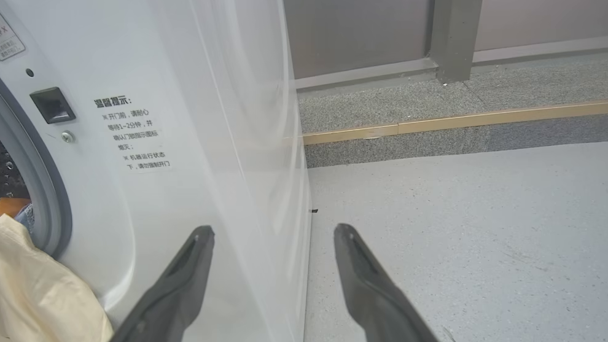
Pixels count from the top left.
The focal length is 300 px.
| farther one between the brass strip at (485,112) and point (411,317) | brass strip at (485,112) |
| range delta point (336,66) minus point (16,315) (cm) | 88.4 |
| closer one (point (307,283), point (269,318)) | point (269,318) |
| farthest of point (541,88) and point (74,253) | point (541,88) |
